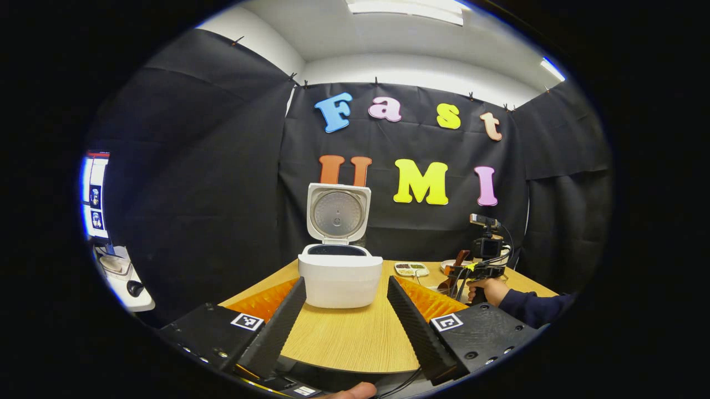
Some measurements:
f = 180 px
### Estimate the true distance between the surface at column 383, row 118 and the surface at column 364, row 250. Use mm. Answer in a sentence.
The direct distance between the surface at column 383, row 118 and the surface at column 364, row 250 works out to 917 mm.

### How far is the surface at column 255, row 135 from where the picture was taken? Use mm. Answer in a sentence.
Seen from the camera, the surface at column 255, row 135 lies at a depth of 788 mm.

### Depth check: which is nearer the camera, the surface at column 378, row 288 or the surface at column 234, row 172? Answer in a sentence.
Measured from the camera, the closer of the surface at column 378, row 288 and the surface at column 234, row 172 is the surface at column 378, row 288.

### Quick one: depth of the surface at column 383, row 118? Use mm. Answer in a sentence.
Looking through the camera, the surface at column 383, row 118 is about 1006 mm away.

